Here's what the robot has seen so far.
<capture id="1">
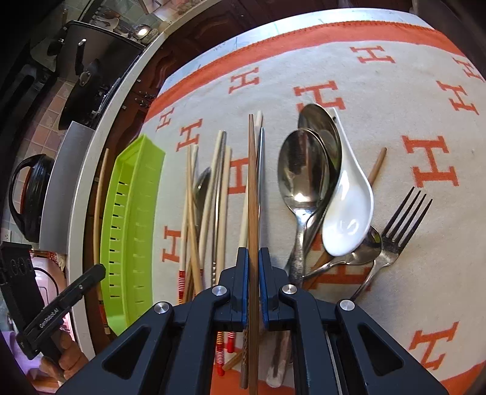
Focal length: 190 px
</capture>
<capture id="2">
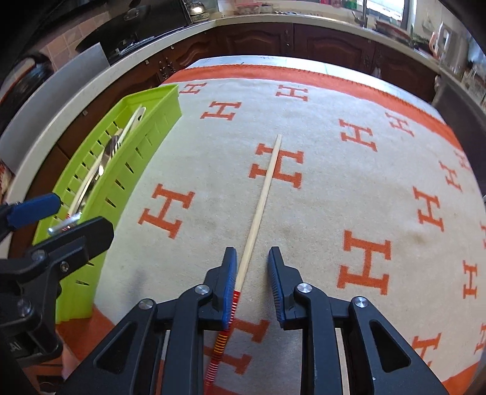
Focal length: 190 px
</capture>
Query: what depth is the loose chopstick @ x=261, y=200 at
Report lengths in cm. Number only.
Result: 15.0
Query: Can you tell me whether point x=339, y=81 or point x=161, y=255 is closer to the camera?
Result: point x=161, y=255
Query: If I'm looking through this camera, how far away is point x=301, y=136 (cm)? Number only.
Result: 18.4
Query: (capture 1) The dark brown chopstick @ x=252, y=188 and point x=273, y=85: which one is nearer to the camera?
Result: dark brown chopstick @ x=252, y=188
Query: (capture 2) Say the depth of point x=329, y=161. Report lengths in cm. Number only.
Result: 16.5
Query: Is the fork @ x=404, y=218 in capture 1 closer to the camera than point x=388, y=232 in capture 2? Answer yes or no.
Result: yes
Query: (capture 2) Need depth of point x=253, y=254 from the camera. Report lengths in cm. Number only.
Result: 13.1
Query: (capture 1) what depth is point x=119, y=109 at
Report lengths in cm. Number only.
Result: 39.0
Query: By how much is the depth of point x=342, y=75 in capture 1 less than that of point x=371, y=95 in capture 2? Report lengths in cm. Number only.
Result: 9.0
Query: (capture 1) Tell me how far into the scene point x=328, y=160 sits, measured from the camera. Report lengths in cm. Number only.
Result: 11.3
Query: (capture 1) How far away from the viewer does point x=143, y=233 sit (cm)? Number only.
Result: 21.6
